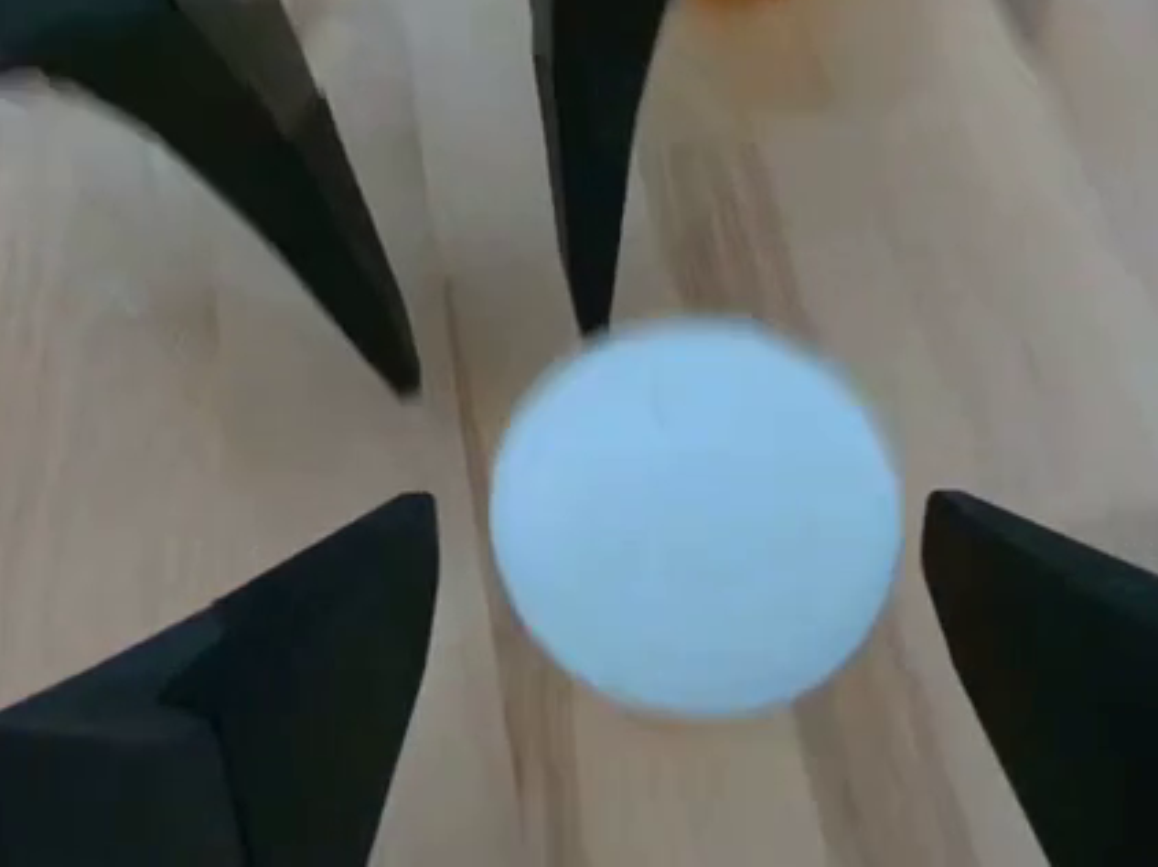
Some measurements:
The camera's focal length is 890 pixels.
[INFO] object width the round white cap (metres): 0.044
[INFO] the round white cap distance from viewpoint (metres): 0.093
